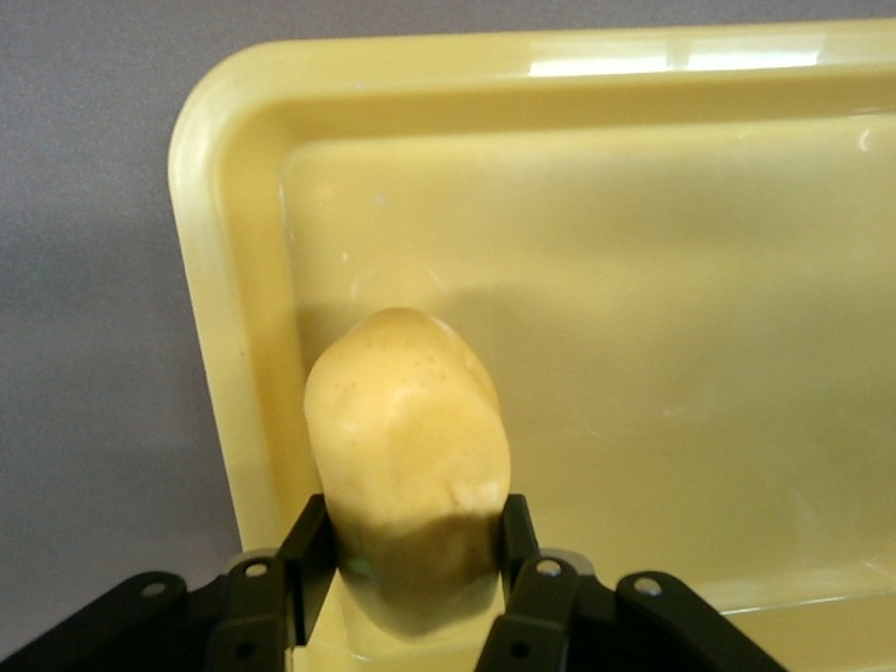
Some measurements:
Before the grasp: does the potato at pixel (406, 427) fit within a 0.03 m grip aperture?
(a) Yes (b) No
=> b
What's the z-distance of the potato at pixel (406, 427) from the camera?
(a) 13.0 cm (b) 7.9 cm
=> a
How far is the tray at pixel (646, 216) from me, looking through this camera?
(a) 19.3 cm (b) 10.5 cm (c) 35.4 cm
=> a
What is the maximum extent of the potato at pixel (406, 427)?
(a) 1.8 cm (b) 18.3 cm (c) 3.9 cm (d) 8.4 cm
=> d
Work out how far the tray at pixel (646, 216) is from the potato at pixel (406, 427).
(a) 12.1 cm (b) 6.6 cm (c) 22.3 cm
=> a
